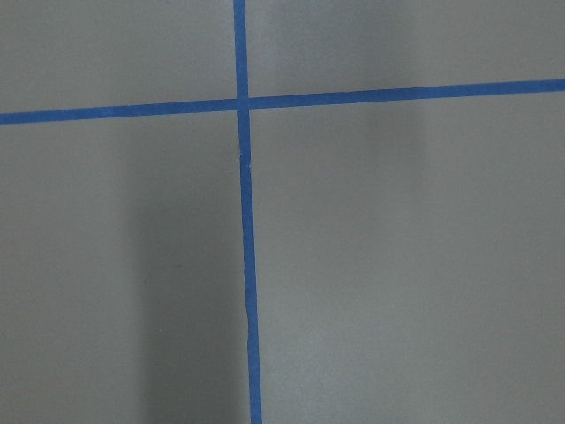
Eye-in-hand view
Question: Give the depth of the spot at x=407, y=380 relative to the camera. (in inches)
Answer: It's 13.8 inches away.

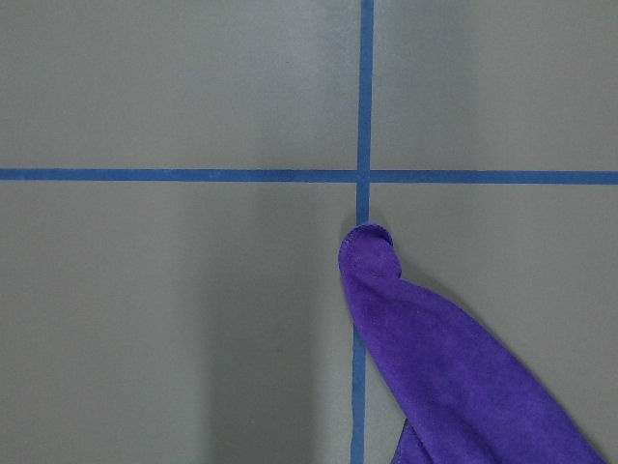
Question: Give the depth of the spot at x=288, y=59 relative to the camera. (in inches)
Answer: It's 14.3 inches away.

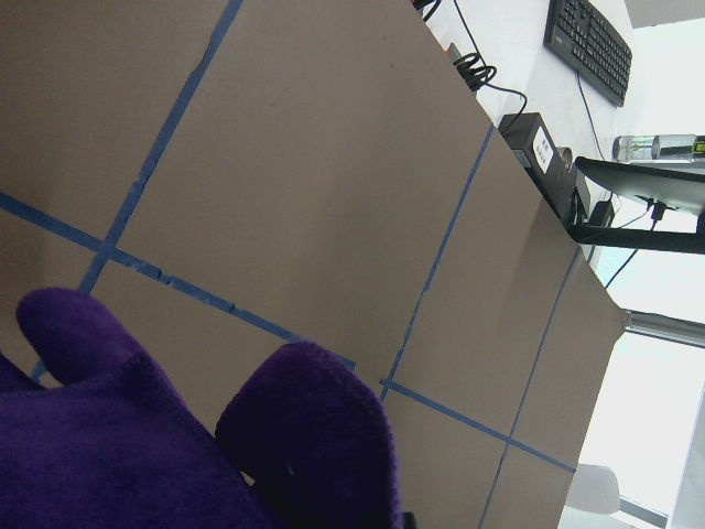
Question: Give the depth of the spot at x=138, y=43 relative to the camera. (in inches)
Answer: It's 15.4 inches away.

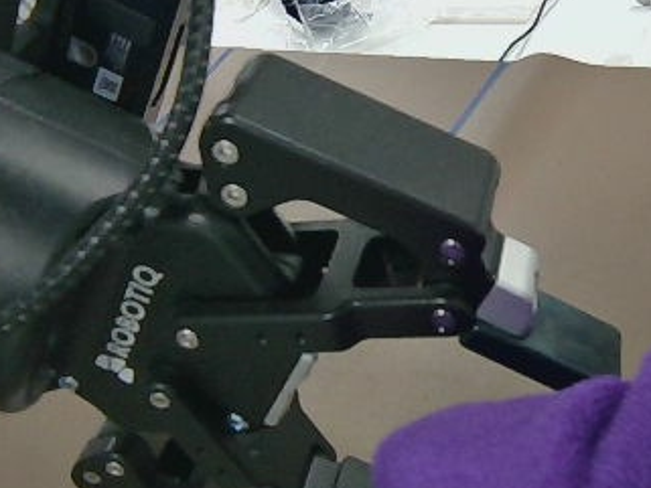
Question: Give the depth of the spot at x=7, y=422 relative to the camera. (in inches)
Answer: It's 32.4 inches away.

